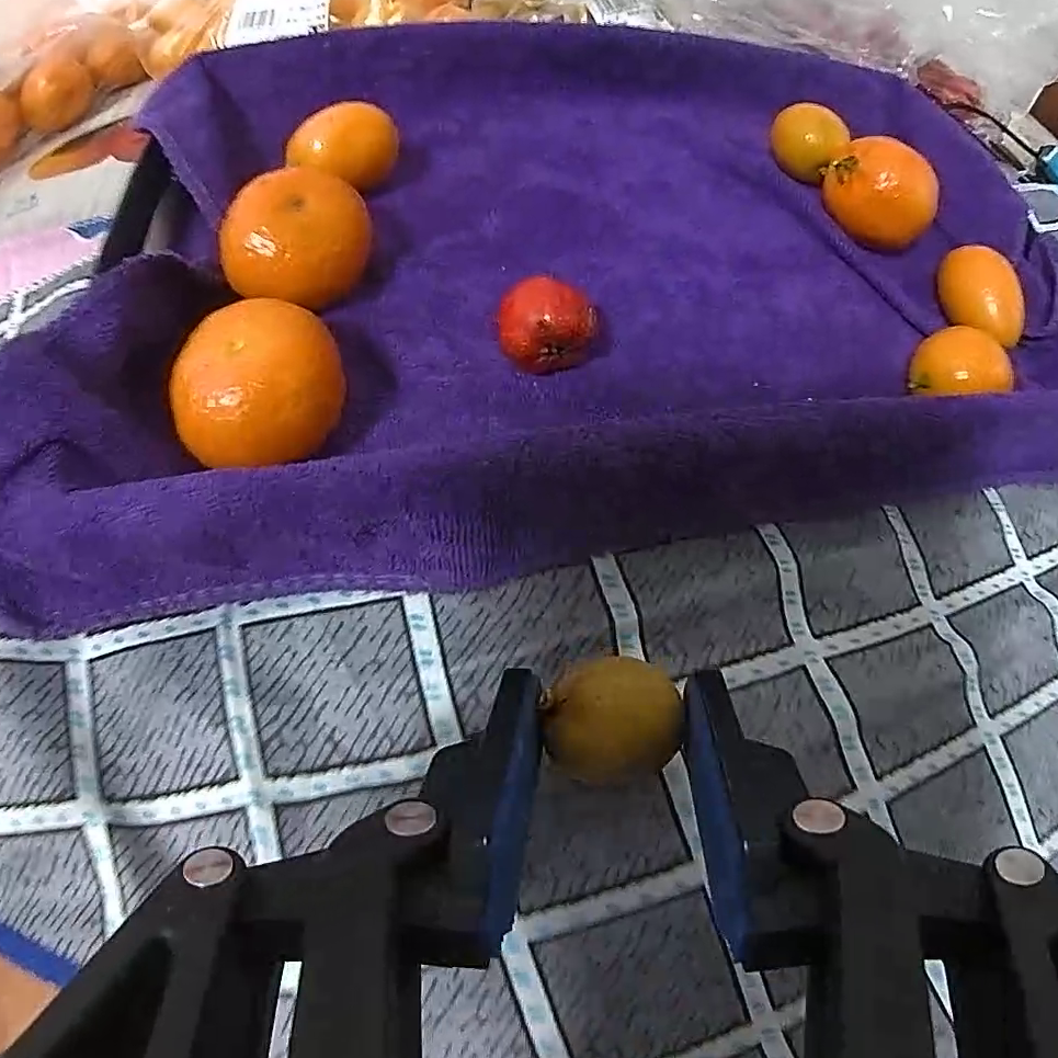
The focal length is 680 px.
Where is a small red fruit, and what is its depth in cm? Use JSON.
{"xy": [545, 323], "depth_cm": 15.4}
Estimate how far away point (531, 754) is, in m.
0.10
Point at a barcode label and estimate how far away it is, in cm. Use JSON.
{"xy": [277, 12], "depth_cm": 20.6}
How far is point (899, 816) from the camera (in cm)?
13.5
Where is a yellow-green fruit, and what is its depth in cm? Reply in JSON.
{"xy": [612, 715], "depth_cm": 10.8}
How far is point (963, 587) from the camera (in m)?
0.17
